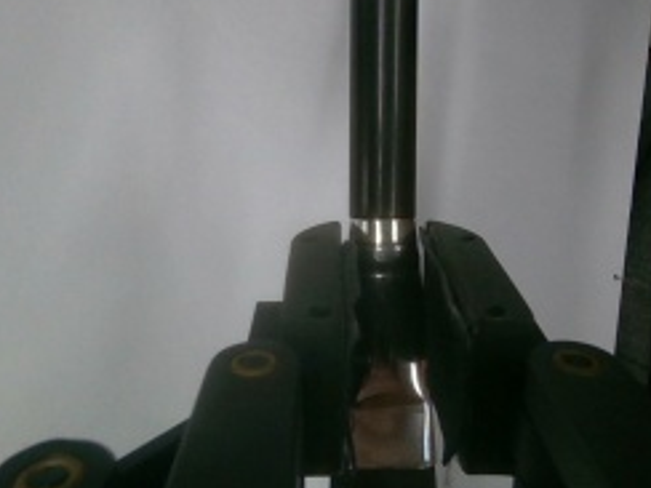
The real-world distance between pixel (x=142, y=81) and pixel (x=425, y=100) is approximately 0.103 m.
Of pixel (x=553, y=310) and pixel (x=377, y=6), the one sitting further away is pixel (x=553, y=310).
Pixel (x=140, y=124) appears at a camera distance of 0.202 m.
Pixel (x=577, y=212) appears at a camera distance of 0.205 m.
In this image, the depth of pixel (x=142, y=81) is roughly 0.207 m.
